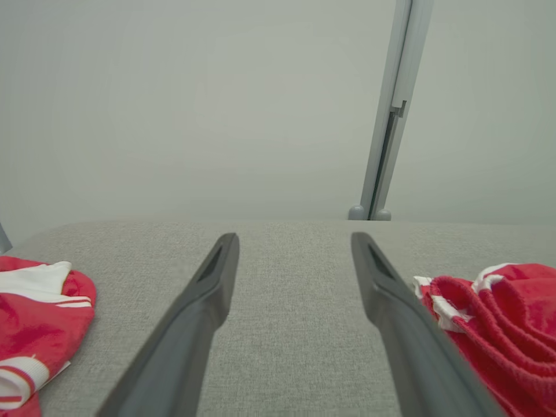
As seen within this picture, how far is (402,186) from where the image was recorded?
699 millimetres

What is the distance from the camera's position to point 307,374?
0.630ft

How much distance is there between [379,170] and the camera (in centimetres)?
70.1

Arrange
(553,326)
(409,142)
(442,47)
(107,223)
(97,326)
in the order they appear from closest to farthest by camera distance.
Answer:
(553,326) < (97,326) < (107,223) < (442,47) < (409,142)

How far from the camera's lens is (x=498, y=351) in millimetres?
161

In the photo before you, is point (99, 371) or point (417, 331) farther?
point (99, 371)

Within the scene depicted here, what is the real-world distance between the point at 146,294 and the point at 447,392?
0.886ft

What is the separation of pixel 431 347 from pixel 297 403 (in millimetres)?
152

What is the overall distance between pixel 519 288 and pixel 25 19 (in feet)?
2.908

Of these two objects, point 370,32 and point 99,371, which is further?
point 370,32

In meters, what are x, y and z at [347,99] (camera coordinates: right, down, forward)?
(0.154, -0.240, 0.624)

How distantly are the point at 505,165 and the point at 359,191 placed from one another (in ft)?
1.203

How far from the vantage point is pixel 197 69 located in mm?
607

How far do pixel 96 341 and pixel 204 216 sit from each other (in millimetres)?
542

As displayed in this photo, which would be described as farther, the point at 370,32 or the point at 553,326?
the point at 370,32

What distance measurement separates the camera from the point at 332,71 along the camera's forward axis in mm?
600

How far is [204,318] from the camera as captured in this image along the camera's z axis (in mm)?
73

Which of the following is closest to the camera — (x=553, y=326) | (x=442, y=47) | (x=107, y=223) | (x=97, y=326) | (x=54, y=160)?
(x=553, y=326)

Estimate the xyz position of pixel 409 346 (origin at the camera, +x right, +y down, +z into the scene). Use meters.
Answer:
(0.030, 0.031, 0.060)

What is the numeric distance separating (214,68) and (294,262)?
478 mm

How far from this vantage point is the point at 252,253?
0.327 meters

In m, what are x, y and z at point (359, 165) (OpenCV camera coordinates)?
(0.201, -0.105, 0.694)

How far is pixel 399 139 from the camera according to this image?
64.7 cm
